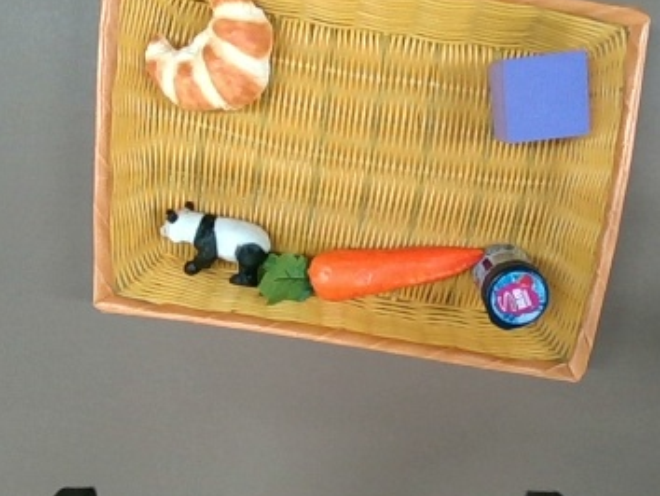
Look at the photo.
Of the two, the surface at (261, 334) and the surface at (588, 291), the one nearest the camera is the surface at (588, 291).
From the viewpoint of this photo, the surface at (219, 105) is 56.2 cm away.
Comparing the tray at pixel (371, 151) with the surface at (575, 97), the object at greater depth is the tray at pixel (371, 151).
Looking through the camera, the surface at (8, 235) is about 63.5 cm away.
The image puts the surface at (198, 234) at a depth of 59.1 cm.
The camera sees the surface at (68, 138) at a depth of 61.6 cm.
